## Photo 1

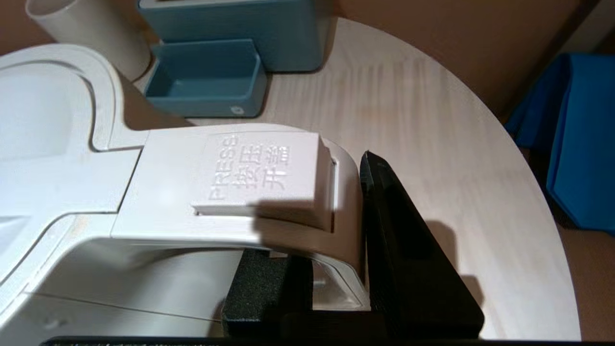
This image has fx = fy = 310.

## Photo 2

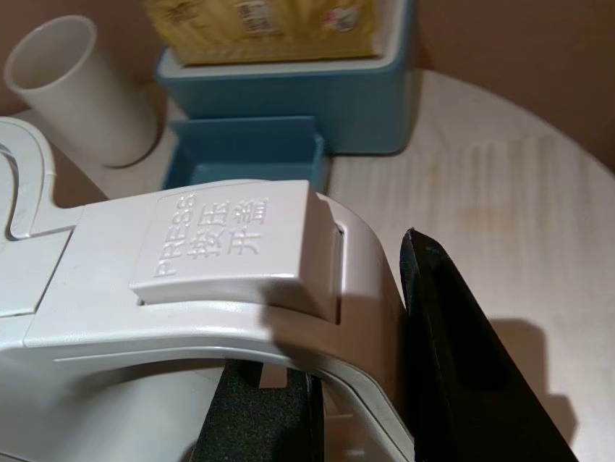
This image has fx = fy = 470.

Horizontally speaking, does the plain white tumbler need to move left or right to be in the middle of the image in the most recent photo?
Right.

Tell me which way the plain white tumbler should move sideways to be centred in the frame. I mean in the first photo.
Right.

